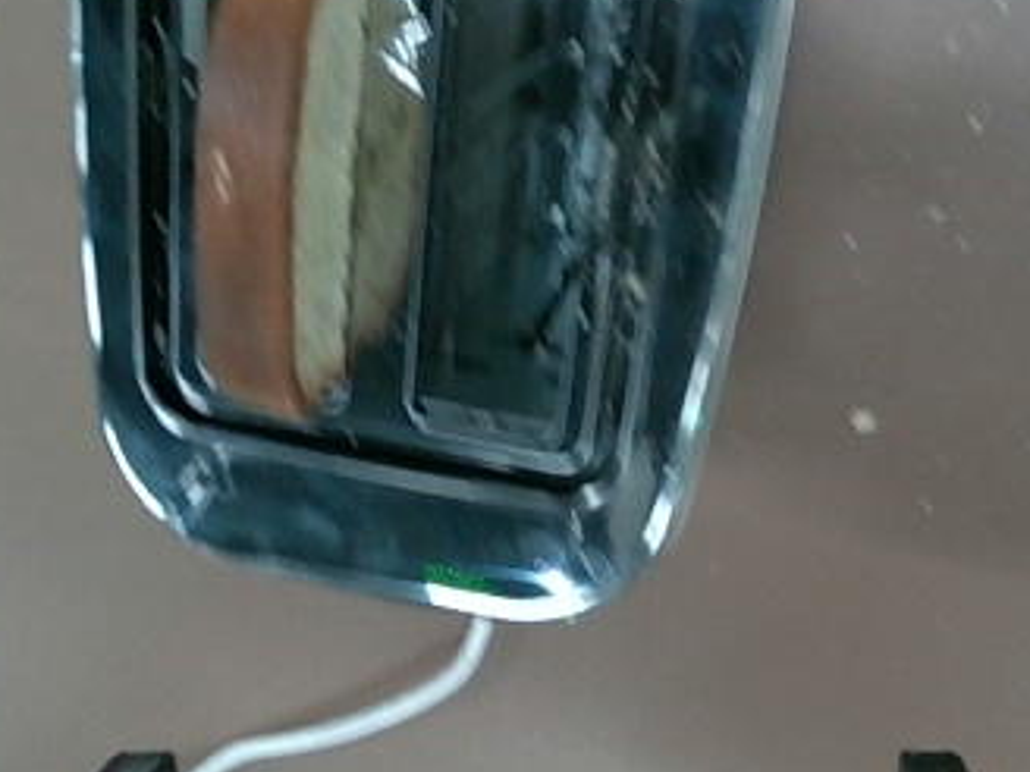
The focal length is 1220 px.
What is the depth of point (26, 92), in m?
0.468
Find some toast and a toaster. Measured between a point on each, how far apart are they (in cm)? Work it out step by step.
Toast: pixel (281, 161), depth ≈ 22.0 cm
Toaster: pixel (704, 26), depth ≈ 24.4 cm
Gap across the image ≈ 8.4 cm
Depth gap = 24.4 - 22.0 = 2.4 cm
Total distance = √(gap across the image² + depth gap²) = √(8.4² + 2.4²) = 8.7 cm
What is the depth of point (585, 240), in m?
0.270
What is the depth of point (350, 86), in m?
0.241
